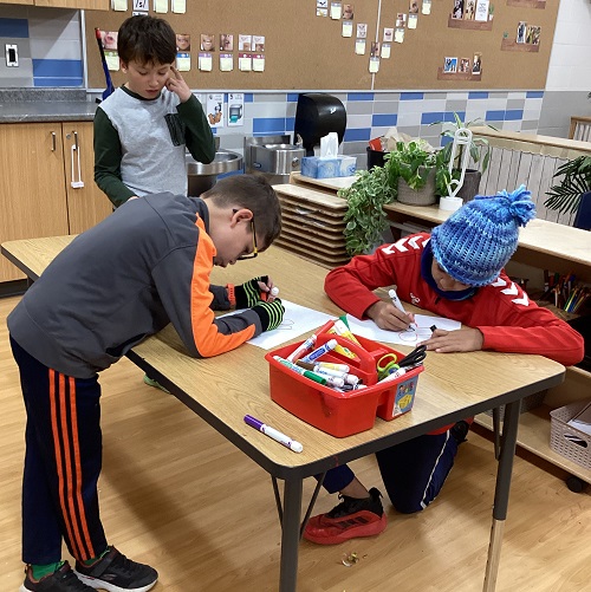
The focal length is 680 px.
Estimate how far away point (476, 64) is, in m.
5.598
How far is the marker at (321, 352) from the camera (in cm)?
127.6
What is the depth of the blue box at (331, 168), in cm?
282.0
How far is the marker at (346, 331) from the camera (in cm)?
134.1
